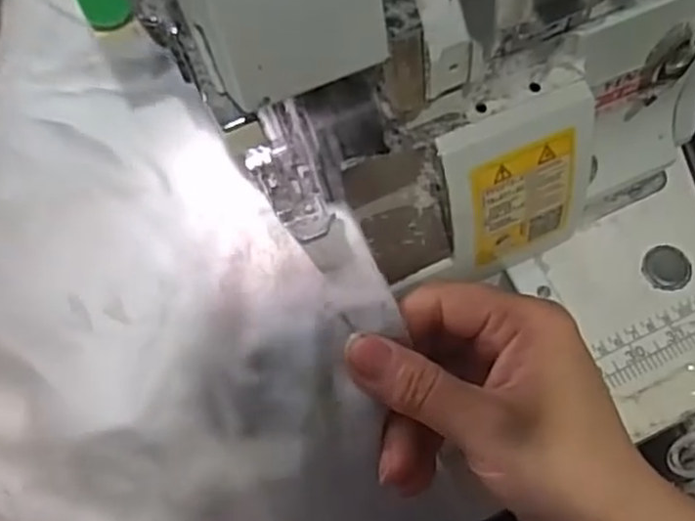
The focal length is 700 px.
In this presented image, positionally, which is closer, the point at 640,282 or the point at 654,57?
the point at 654,57

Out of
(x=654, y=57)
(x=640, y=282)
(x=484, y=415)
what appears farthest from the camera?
(x=640, y=282)

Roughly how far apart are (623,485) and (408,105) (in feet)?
0.51

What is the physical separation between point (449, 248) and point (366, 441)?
0.10 meters

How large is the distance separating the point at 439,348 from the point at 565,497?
7.4 centimetres

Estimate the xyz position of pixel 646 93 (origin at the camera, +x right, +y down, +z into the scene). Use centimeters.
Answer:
(14.2, -7.7, 32.3)

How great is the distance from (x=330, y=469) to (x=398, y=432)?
0.092 ft

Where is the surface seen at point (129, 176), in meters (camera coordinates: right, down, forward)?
(-0.077, -0.028, 0.275)

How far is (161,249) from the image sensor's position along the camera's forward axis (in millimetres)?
264

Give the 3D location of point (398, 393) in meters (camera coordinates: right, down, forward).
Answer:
(0.019, 0.047, 0.236)

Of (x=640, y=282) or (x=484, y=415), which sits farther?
(x=640, y=282)

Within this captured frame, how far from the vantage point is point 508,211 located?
0.31 metres

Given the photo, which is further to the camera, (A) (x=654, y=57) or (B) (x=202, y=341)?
(A) (x=654, y=57)

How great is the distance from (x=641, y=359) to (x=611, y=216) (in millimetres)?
84

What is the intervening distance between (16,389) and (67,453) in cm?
2.7

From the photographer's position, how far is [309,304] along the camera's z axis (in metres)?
0.25

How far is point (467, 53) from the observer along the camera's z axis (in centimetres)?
24.6

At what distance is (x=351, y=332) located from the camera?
0.25m

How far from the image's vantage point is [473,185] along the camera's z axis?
0.29 metres

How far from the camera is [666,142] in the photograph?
0.36m

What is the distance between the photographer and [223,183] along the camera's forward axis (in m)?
0.27

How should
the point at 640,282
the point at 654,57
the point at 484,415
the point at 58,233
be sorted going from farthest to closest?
1. the point at 640,282
2. the point at 654,57
3. the point at 58,233
4. the point at 484,415

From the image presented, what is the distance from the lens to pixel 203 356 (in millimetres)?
241
